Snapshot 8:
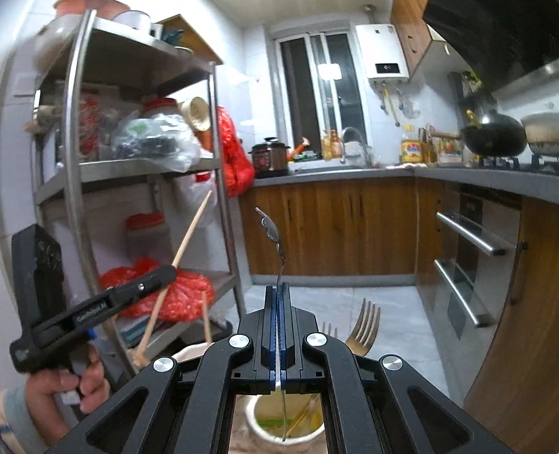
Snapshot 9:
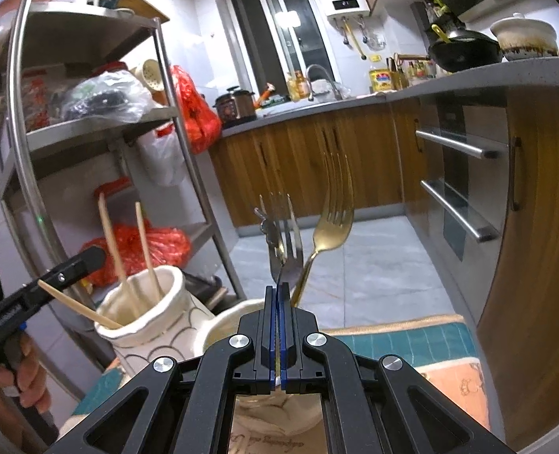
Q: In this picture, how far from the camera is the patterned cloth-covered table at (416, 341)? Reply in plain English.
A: In camera coordinates, the patterned cloth-covered table at (416, 341) has a depth of 0.19 m.
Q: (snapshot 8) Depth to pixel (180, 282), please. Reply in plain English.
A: The camera sees pixel (180, 282) at a depth of 0.67 m.
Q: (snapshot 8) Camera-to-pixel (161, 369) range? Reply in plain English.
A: The distance from the camera to pixel (161, 369) is 0.06 m.
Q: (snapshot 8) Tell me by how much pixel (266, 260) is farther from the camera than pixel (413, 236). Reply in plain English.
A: The extra depth of pixel (266, 260) over pixel (413, 236) is 0.38 m.
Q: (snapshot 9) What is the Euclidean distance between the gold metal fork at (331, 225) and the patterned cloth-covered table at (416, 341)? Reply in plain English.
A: distance from the gold metal fork at (331, 225) to the patterned cloth-covered table at (416, 341) is roughly 0.16 m
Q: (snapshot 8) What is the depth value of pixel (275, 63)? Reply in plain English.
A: From the lens, pixel (275, 63) is about 1.99 m away.
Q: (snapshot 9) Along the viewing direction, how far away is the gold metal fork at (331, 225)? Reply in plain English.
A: The gold metal fork at (331, 225) is at a depth of 0.15 m.
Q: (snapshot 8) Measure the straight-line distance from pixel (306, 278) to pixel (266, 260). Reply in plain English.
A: Taking depth into account, pixel (306, 278) and pixel (266, 260) are 0.32 m apart.
